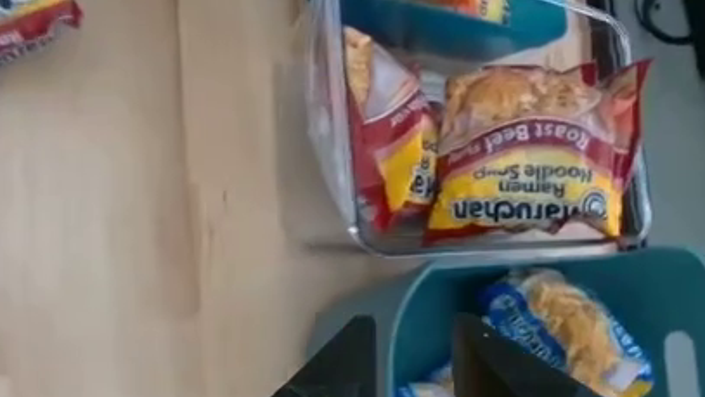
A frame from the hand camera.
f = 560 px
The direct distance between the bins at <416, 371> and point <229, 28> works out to 25 cm.
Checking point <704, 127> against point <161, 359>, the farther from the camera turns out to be point <704, 127>.
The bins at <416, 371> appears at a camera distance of 36 cm.
